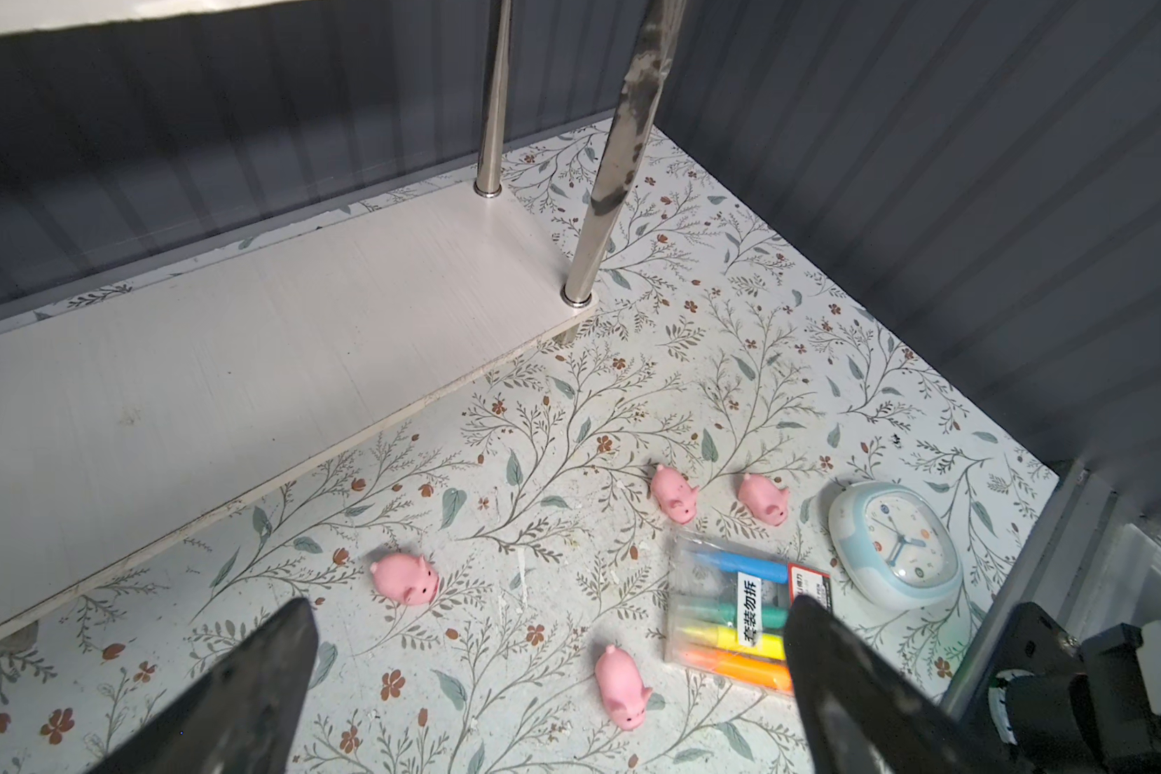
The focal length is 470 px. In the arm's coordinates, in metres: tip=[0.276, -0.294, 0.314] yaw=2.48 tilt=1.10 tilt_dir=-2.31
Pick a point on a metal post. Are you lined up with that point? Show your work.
Metal post: pixel (499, 28)
Spot straight below the gripper: (484, 694)
Offset right in the image ≈ -0.024 m (measured parallel to the ground, though from here the point appears right of the landing spot)
Offset up in the image ≈ 0.408 m
Image right, in the arm's axes = (cos(yaw), sin(yaw)) = (cos(2.48), sin(2.48)) = (-0.789, 0.614)
Image up, in the arm's axes = (-sin(yaw), cos(yaw)) = (-0.614, -0.789)
Move = offset right × image right + offset up × image up = -0.024 × (-0.789, 0.614) + 0.408 × (-0.614, -0.789) = (-0.232, -0.337) m
Target = tip + move = (0.276, -0.294) + (-0.232, -0.337) = (0.044, -0.631) m
Distance to move = √((-0.232)² + (-0.337)²) = 0.409 m
Lined up (within 0.02 m)? 0.409 ≥ 0.02, so no
